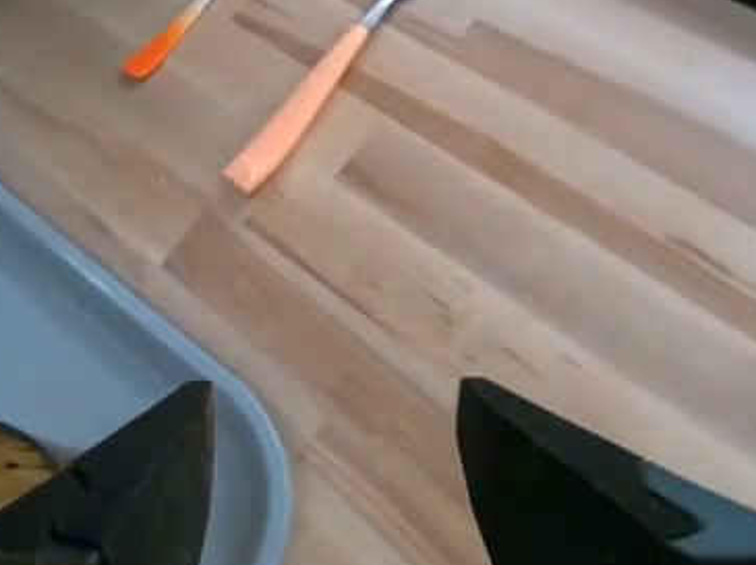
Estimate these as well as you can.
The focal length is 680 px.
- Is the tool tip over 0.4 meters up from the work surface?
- No.
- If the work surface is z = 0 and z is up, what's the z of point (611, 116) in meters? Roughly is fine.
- About 0.00 meters.
